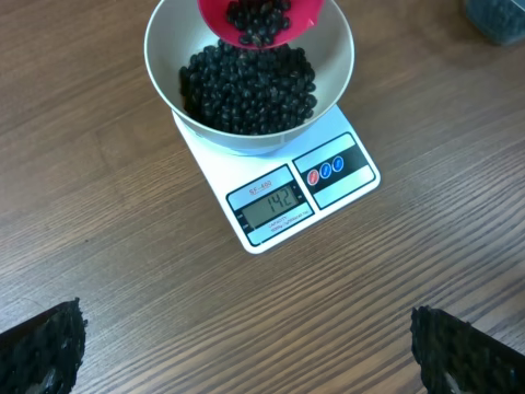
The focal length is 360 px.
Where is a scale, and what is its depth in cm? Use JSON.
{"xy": [283, 187], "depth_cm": 33.6}
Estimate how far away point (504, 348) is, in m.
0.070
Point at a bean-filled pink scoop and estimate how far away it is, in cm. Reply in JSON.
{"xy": [254, 23], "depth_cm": 24.9}
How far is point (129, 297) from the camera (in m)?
0.320
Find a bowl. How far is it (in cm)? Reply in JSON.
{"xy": [179, 33], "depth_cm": 31.6}
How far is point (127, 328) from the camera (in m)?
0.313
